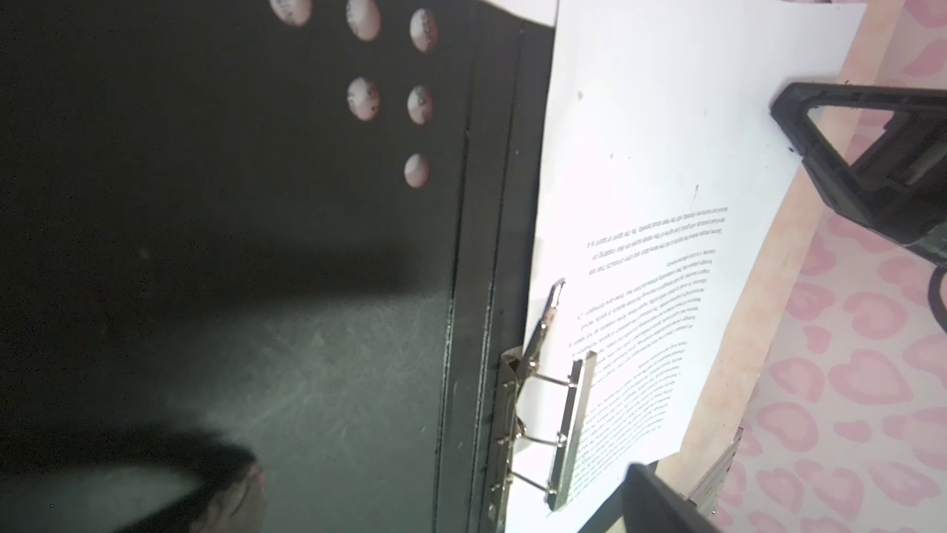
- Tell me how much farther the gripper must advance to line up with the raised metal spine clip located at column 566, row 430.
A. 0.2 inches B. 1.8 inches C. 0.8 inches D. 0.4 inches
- B
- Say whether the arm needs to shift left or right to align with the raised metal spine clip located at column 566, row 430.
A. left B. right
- B
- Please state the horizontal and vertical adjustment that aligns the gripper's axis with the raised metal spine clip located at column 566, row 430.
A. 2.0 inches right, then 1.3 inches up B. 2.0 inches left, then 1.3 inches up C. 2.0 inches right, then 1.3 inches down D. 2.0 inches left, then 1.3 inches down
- C
